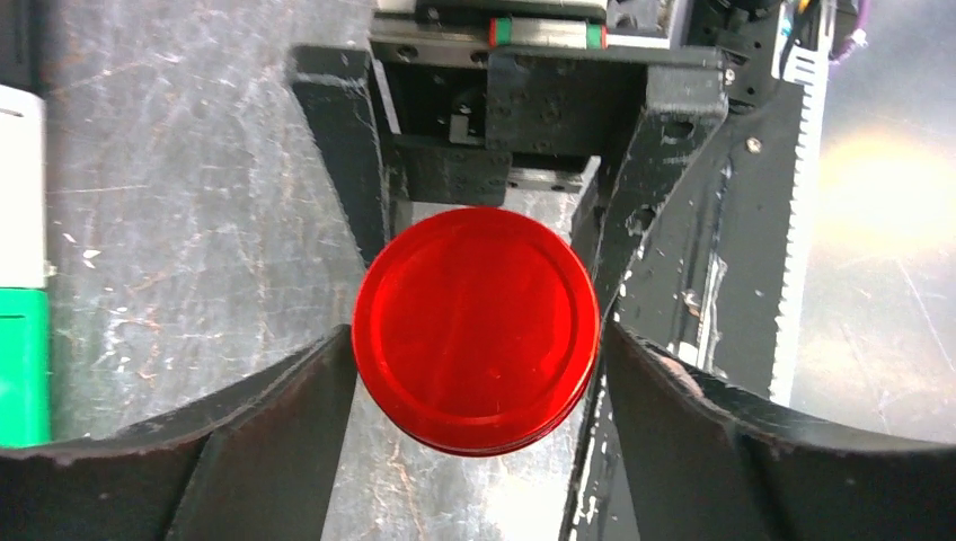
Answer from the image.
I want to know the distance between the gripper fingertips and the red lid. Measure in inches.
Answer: 1.3 in
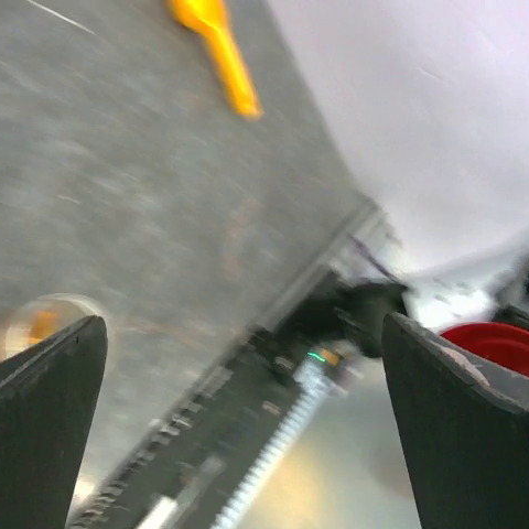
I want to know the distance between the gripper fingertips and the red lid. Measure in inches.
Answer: 3.5 in
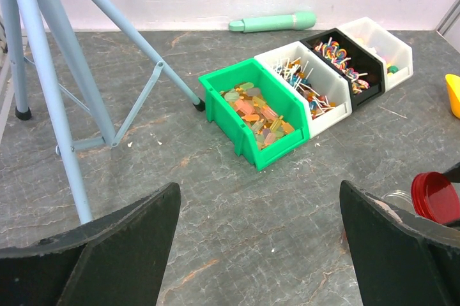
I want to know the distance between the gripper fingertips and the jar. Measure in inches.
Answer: 16.6 in
